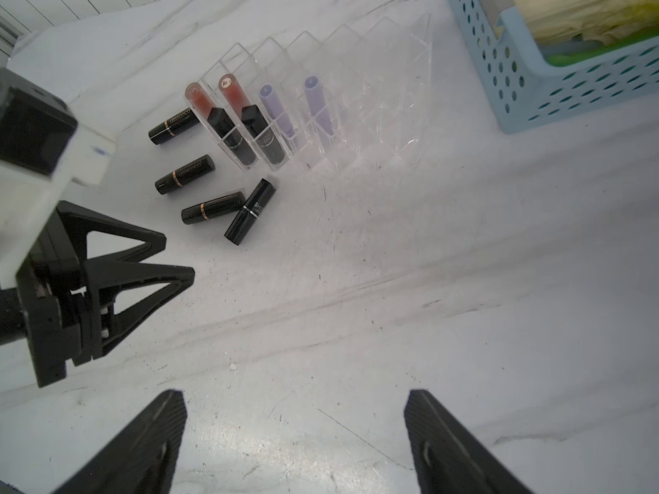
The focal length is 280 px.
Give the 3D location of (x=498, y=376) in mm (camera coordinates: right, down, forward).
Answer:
(138, 101, 251)

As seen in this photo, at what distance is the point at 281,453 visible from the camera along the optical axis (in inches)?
10.24

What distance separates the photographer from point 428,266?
0.916ft

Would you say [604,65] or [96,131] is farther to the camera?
[604,65]

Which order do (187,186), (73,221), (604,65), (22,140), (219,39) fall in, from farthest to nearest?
(219,39) > (187,186) > (604,65) > (73,221) > (22,140)

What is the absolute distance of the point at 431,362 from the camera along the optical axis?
0.260 m

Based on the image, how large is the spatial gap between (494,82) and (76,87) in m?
0.640

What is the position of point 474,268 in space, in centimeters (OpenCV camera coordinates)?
(13.0, 1.8, 27.3)

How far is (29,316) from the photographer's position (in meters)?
0.121

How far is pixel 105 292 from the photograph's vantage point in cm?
15.6

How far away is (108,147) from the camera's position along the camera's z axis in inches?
5.30

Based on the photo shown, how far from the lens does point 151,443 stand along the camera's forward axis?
6.8cm

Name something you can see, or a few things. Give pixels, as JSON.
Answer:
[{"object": "organizer", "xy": [380, 85]}]

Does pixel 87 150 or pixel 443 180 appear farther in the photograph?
pixel 443 180

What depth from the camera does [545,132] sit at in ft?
0.952

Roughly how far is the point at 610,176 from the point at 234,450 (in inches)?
16.39

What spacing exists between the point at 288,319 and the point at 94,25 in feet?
2.108

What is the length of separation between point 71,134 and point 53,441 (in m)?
0.393
